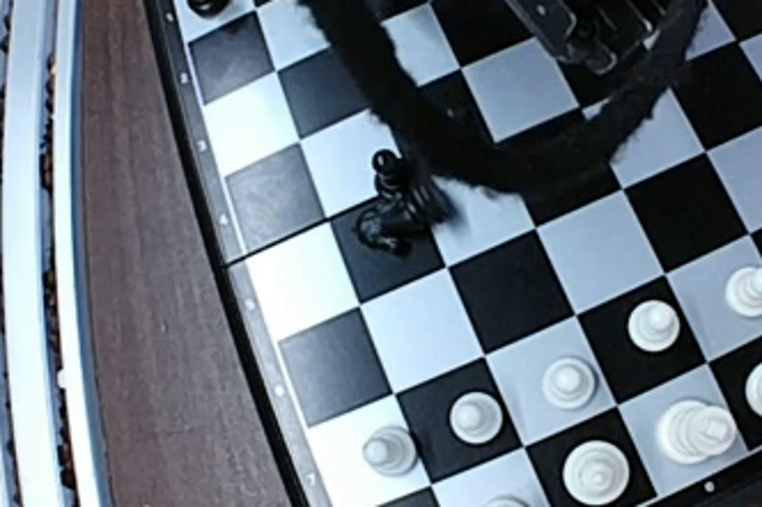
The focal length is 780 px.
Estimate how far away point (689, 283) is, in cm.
24.3
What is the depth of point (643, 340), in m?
0.24
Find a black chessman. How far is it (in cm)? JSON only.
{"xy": [407, 209], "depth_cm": 24.9}
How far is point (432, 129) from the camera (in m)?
0.10
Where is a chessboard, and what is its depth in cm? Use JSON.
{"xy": [441, 386], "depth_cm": 24.2}
